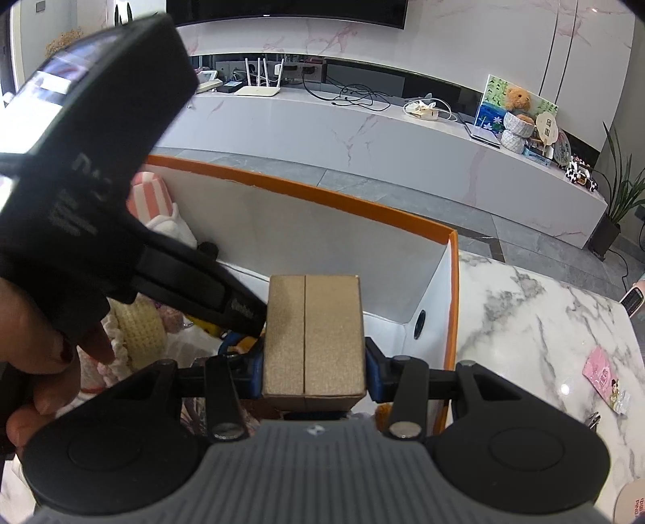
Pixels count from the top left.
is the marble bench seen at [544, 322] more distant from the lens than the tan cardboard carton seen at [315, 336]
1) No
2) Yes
2
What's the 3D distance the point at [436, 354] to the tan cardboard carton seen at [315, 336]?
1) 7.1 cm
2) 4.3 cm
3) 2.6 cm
1
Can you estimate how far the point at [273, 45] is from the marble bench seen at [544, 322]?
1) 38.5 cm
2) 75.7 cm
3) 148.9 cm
3
